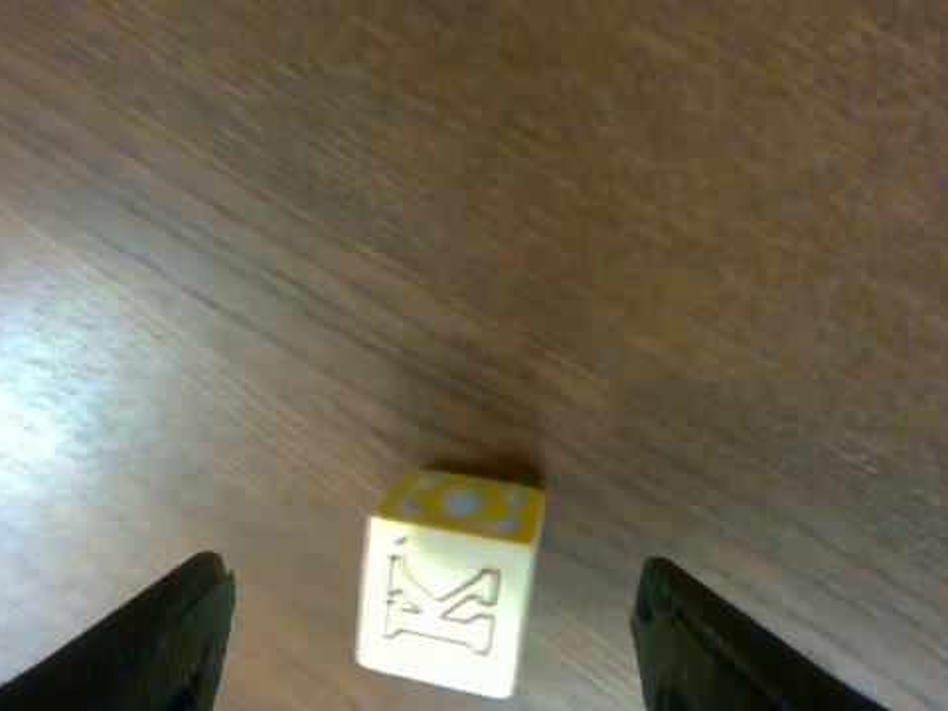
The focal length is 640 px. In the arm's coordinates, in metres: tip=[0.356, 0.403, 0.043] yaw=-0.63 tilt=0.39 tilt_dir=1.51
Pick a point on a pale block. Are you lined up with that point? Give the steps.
Pale block: at (455, 526)
Going straight down, the gripper lands at: (452, 539)
Gap right in the image ≈ 0.000 m
Gap up in the image ≈ 0.002 m
Image right, in the arm's axes = (cos(yaw), sin(yaw)) = (cos(-0.63), sin(-0.63)) = (0.808, -0.589)
Image up, in the arm's axes = (-sin(yaw), cos(yaw)) = (0.589, 0.808)
Move = gap right × image right + gap up × image up = 0.000 × (0.808, -0.589) + 0.002 × (0.589, 0.808) = (0.001, 0.002) m
Target = tip + move = (0.356, 0.403) + (0.001, 0.002) = (0.357, 0.405) m
Distance to move = √(0.001² + 0.002²) = 0.002 m
Lined up (within 0.02 m)? 0.002 < 0.02, so yes
